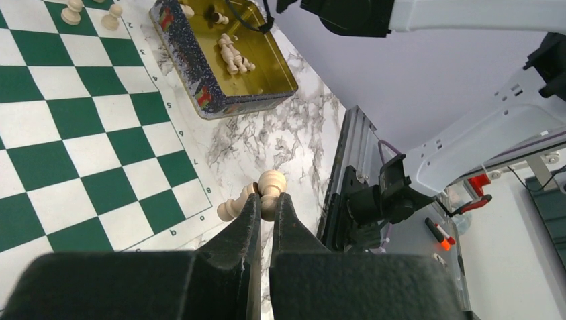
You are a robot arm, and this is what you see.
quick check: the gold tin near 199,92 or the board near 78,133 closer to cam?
The board is in front.
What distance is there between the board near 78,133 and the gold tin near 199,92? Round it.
Best guess: 14cm.
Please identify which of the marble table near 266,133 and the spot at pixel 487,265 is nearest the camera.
I'd say the marble table near 266,133.
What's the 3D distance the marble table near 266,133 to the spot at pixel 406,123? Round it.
Straight line: 45cm.
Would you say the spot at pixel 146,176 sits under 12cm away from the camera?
No
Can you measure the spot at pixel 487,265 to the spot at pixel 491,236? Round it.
25cm
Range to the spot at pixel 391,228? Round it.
63cm, roughly.
